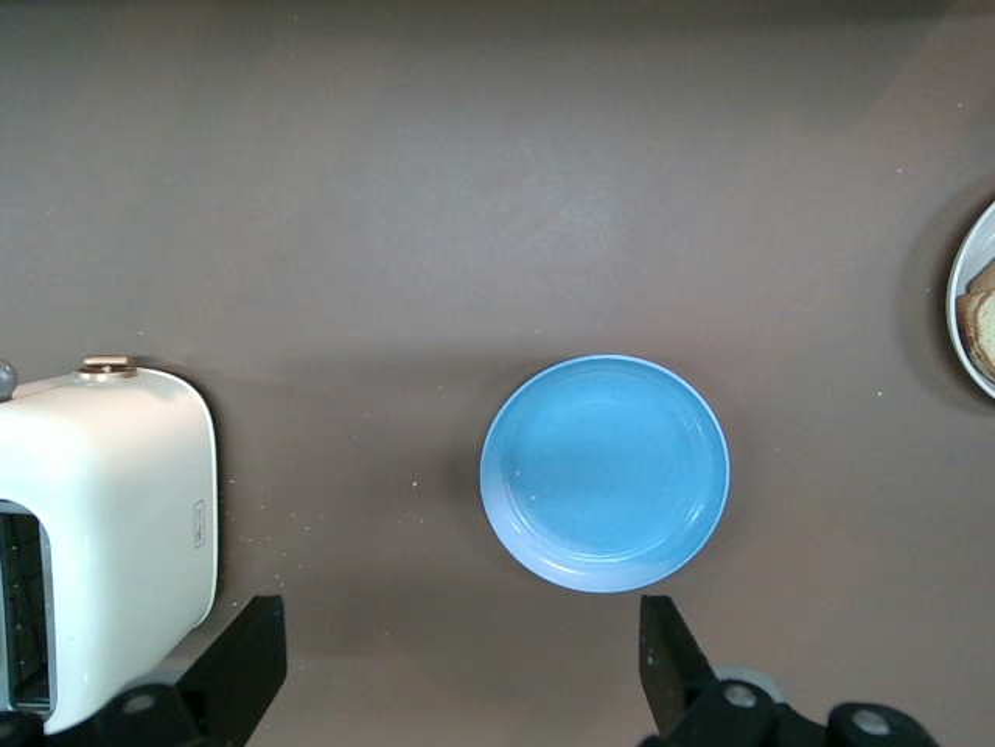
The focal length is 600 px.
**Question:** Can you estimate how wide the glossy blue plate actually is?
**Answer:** 19.8 centimeters

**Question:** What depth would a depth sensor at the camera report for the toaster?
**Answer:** 37.0 centimeters

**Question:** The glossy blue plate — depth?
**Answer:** 49.5 centimeters

